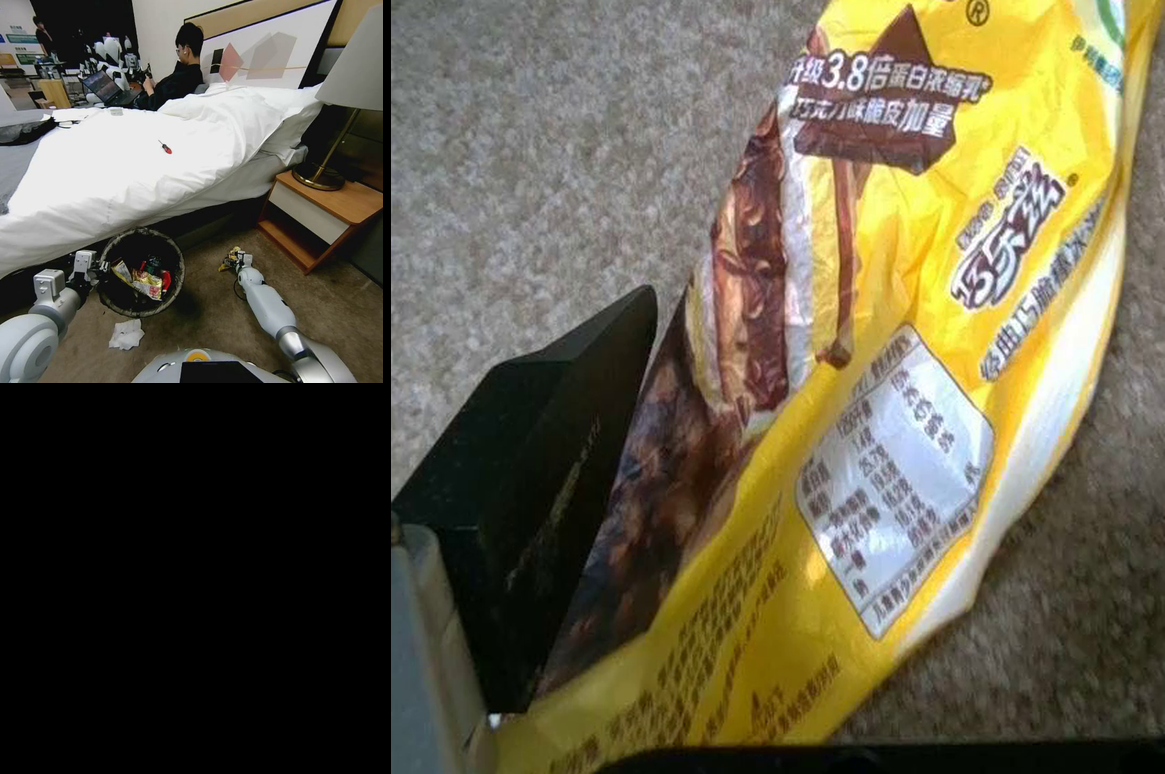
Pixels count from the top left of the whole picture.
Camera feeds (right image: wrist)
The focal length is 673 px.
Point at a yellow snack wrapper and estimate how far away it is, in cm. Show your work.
Location: (922, 252)
Endpoints: (711, 246), (1088, 406)
Size in pixels = sqrt((1088 - 711)^2 + (406 - 246)^2) = 410 px
Physical size ≈ 7.2 cm
Depth = focal length * physical size / size in pixels = 673 * 7.2 / 410 = 11.8 cm
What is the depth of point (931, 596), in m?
0.115
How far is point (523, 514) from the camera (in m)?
0.084
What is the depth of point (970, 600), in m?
0.118
